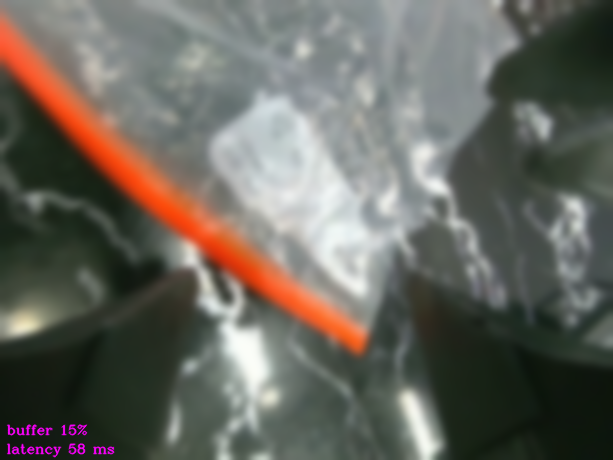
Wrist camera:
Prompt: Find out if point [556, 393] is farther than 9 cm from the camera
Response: no

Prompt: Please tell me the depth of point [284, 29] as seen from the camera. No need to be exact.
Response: 22 cm

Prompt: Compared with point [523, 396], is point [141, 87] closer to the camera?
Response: no

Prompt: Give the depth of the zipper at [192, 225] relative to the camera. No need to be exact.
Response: 18 cm

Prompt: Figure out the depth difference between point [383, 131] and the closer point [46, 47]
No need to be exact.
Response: 8 cm

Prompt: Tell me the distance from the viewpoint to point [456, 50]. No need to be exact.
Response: 28 cm

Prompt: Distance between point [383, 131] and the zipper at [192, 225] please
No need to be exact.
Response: 14 cm

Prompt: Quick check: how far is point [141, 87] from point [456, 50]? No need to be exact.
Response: 23 cm

